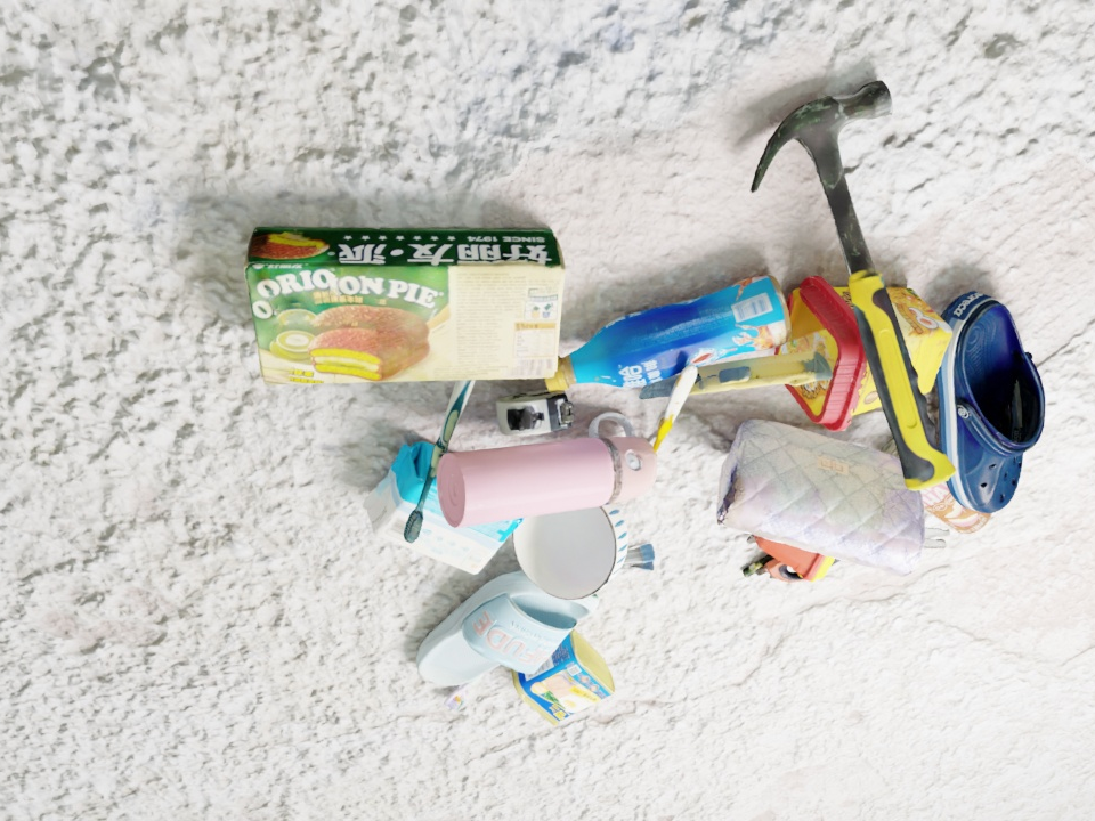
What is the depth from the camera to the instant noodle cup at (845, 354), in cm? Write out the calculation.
Edge pixels: (782, 349), (946, 349)
True size across the line of sight ≈ 14.9 cm
Apparent size = 946 - 782 = 164 px
Focal length ≈ 1050 px
Distance from the camera = focal length * true size / apparent size = 1050 * 14.9 / 164 = 95.4 cm
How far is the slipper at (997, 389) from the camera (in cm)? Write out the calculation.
Edge pixels: (982, 293), (994, 512)
True size across the line of sight ≈ 21.4 cm
Apparent size = sqrt((994 - 982)^2 + (512 - 293)^2) = 219 px
Distance from the camera = focal length * true size / apparent size = 1050 * 21.4 / 219 = 102.6 cm
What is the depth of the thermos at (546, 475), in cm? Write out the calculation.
Edge pixels: (438, 492), (656, 465)
True size across the line of sight ≈ 19.9 cm
Apparent size = sqrt((656 - 438)^2 + (492 - 465)^2) = 220 px
Distance from the camera = focal length * true size / apparent size = 1050 * 19.9 / 220 = 95.0 cm
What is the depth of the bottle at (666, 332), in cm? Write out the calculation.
Edge pixels: (545, 381), (786, 309)
True size across the line of sight ≈ 22.1 cm
Apparent size = sqrt((786 - 545)^2 + (381 - 309)^2) = 252 px
Distance from the camera = focal length * true size / apparent size = 1050 * 22.1 / 252 = 92.1 cm
